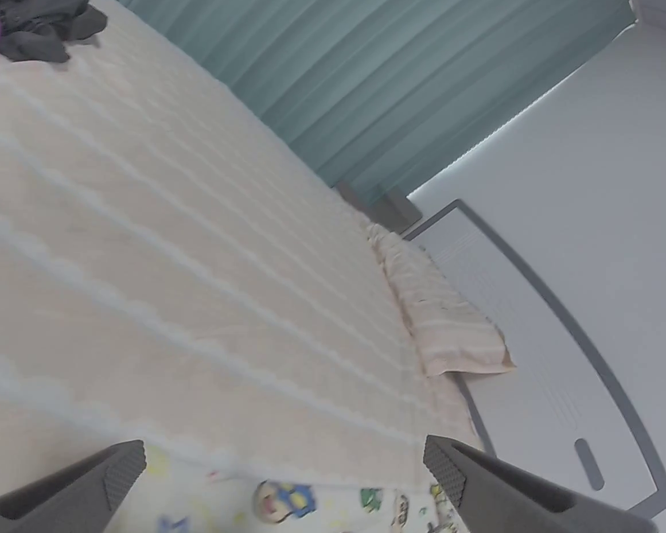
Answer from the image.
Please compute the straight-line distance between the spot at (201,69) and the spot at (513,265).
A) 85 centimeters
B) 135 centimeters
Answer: B
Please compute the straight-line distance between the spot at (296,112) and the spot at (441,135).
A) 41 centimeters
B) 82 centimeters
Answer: B
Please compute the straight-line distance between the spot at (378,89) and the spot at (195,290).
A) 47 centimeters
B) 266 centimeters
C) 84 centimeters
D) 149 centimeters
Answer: D
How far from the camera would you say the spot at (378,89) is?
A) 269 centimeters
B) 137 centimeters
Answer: B
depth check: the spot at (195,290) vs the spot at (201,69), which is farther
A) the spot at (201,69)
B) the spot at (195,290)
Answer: A
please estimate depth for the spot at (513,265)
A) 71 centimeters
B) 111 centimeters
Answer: B
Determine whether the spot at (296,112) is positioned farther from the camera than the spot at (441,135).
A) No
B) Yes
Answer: A
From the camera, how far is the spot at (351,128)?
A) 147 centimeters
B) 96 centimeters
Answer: A
